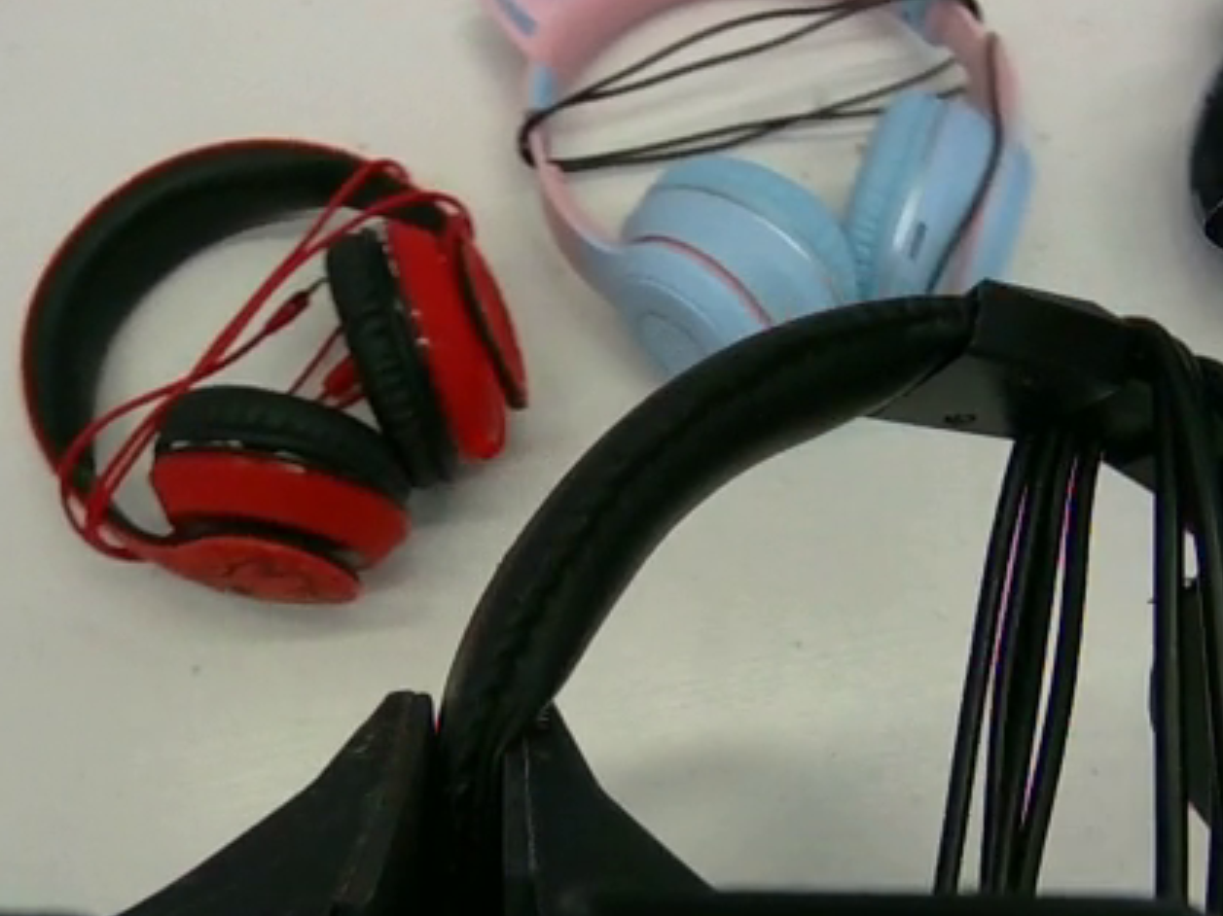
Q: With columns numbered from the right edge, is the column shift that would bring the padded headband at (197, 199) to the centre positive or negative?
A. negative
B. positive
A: A.
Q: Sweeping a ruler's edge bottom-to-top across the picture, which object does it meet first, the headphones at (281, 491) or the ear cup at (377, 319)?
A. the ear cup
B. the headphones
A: B.
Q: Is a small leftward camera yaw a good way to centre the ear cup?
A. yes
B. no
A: A.
